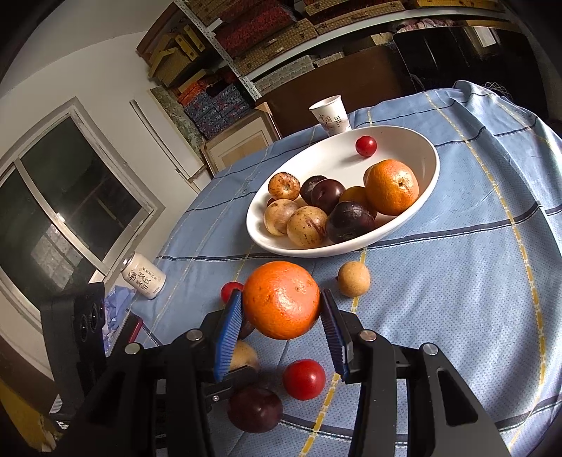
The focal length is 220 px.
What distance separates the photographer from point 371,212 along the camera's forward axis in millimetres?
182

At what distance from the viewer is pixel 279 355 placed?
0.167m

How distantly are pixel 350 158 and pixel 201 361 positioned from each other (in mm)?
330

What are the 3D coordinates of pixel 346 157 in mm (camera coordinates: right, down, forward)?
(103, -131, 318)

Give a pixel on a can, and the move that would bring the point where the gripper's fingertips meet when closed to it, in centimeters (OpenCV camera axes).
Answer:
(143, 278), offset (-26.5, 3.6, 21.5)

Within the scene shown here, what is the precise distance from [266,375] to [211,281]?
175mm

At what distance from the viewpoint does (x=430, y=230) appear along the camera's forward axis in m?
0.165

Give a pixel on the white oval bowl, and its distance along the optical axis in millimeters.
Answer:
(256, 229), 266 millimeters

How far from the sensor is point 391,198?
0.500 ft

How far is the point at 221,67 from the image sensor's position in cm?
131.9

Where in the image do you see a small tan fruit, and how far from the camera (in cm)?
(353,280), 15.6 cm

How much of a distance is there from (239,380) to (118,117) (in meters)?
1.696

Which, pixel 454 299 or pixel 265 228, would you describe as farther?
pixel 265 228

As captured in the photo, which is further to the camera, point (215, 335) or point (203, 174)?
point (203, 174)

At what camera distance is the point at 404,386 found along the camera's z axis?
9.9cm

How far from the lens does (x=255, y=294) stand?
108 millimetres

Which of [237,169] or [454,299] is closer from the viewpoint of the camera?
[454,299]

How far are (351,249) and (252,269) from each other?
0.442 ft

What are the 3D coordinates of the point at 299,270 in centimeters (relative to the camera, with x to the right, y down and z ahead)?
(0.9, 1.7, 11.8)

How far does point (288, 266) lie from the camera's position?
0.387 feet
